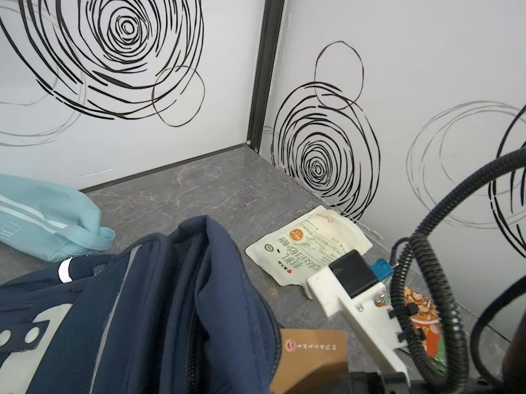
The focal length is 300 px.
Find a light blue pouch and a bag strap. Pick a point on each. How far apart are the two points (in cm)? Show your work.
Light blue pouch: pixel (42, 218), depth ≈ 44.2 cm
Bag strap: pixel (98, 242), depth ≈ 41.8 cm
Gap in the image plane ≈ 10.2 cm
Depth gap = 44.2 - 41.8 = 2.4 cm
Total distance = √(gap in the image plane² + depth gap²) = √(10.2² + 2.4²) = 10.5 cm
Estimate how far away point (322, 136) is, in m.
0.678
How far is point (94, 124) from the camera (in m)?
0.547
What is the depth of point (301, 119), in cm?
70.7
